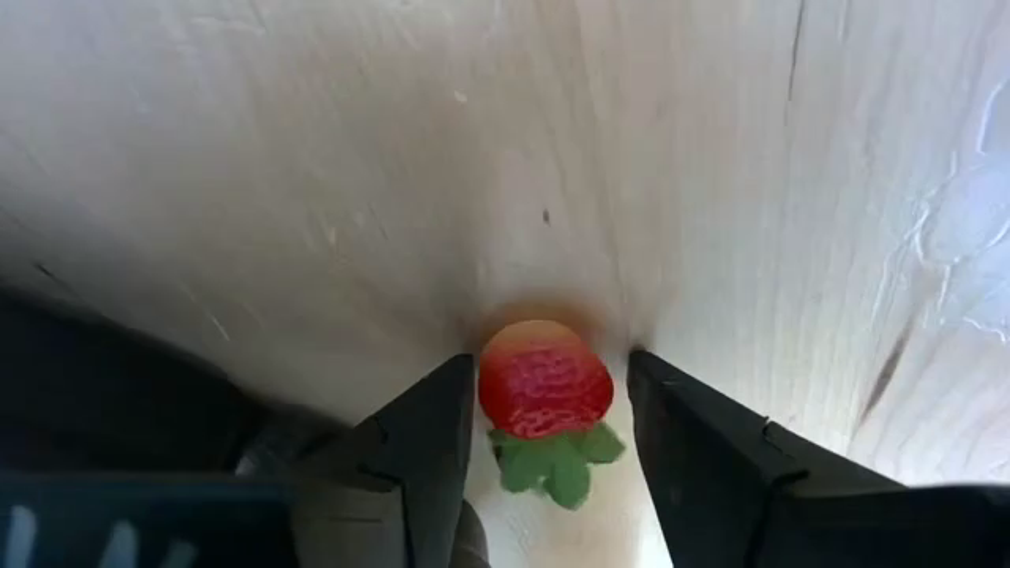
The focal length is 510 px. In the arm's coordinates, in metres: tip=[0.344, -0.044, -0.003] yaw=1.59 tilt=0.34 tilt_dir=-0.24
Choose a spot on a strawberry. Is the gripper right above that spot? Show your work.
Strawberry: pixel (543, 379)
Where the gripper would land: (556, 378)
Gap right in the picture: about -0.003 m
Gap up in the picture: about 0.013 m
Picture right, in the arm's axes = (cos(yaw), sin(yaw)) = (cos(1.59), sin(1.59)) = (-0.019, 1.000)
Picture up, in the arm's axes = (-sin(yaw), cos(yaw)) = (-1.000, -0.019)
Move = gap right * picture right + gap up * picture up = -0.003 * (-0.019, 1.000) + 0.013 * (-1.000, -0.019) = (-0.013, -0.003) m
New position = tip + move = (0.344, -0.044) + (-0.013, -0.003) = (0.331, -0.047) m
Distance to move = sqrt((-0.013)^2 + (-0.003)^2) = 0.013 m
Lined up (within 0.02 m)? 0.013 < 0.02, so yes
